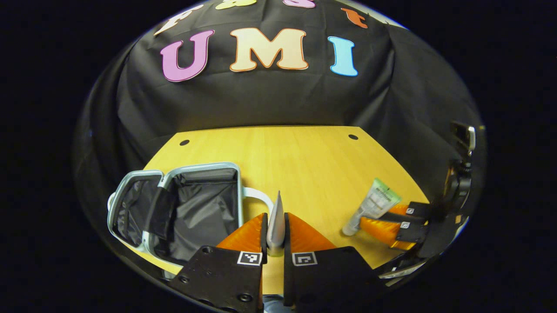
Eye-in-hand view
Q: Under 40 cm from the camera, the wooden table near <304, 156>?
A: No.
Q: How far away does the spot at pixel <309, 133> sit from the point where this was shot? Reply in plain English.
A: Estimated at 64.5 cm.
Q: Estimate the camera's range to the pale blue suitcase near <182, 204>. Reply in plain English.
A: 28.9 cm from the camera.
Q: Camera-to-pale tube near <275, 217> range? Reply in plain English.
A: Estimated at 10.1 cm.
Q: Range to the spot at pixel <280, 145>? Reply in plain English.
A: 55.5 cm or so.
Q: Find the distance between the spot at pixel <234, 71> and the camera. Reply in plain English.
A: I'd estimate 46.4 cm.
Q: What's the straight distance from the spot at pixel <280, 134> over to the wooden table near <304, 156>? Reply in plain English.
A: Best guess: 19.0 cm.
